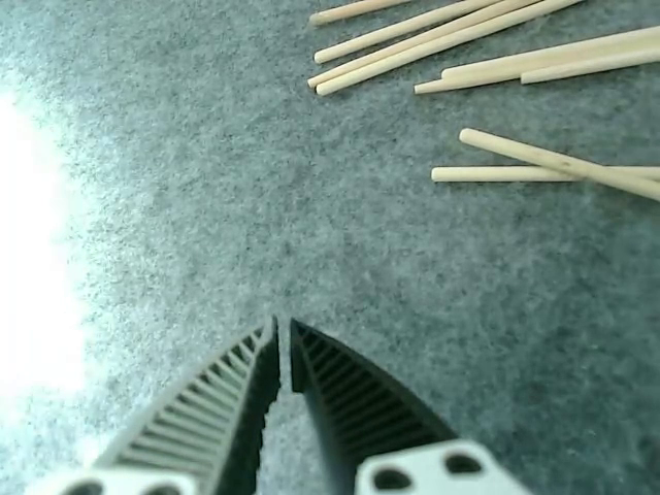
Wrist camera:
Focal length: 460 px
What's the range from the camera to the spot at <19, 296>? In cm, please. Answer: 21.6 cm.
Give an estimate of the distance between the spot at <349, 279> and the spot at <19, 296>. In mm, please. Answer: 157 mm.
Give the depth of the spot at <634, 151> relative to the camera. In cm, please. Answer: 16.2 cm.
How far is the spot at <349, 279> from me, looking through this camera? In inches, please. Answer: 6.8 in.
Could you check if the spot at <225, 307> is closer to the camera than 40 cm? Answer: Yes.
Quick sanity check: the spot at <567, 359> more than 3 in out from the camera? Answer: Yes.
